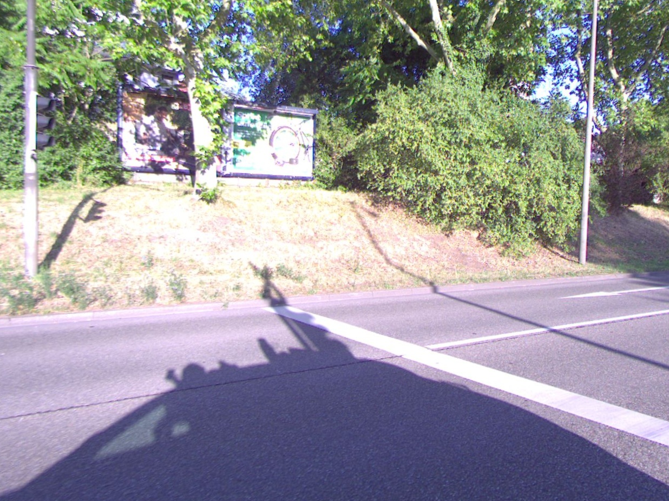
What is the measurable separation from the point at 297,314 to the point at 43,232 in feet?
20.9

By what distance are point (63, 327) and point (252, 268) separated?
14.8 feet

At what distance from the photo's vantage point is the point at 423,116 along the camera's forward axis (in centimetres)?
1659

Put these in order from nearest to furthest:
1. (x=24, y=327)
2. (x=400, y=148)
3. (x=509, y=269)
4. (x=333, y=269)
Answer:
(x=24, y=327), (x=333, y=269), (x=509, y=269), (x=400, y=148)

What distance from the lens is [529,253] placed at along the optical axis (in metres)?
17.1

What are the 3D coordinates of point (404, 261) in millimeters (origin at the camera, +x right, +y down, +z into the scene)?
(1862, 283, 14217)

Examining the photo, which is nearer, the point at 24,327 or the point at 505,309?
the point at 24,327

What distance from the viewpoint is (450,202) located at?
16844mm

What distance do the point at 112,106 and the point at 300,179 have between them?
7.50 metres

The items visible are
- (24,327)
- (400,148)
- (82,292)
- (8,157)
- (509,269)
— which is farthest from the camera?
(400,148)

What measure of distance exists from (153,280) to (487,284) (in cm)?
725

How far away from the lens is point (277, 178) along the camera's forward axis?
22140 millimetres

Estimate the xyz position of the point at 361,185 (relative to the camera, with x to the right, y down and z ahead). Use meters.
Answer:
(1.18, -2.71, 23.25)

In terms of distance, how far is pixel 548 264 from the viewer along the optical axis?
620 inches

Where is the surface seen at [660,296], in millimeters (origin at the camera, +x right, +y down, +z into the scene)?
(6792, 936, 10915)

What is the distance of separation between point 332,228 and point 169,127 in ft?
26.5

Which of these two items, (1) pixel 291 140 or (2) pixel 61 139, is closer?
(2) pixel 61 139

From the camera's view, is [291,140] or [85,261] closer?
[85,261]

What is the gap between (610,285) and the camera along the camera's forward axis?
12.7 meters

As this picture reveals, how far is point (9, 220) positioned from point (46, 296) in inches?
167

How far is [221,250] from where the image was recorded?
40.3ft

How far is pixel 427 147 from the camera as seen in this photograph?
16.2 meters

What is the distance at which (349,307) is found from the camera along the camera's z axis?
9074mm
